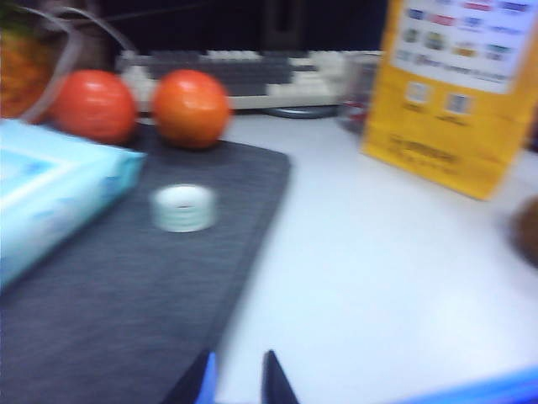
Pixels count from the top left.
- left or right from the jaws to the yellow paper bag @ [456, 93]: right
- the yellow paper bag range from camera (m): 0.375
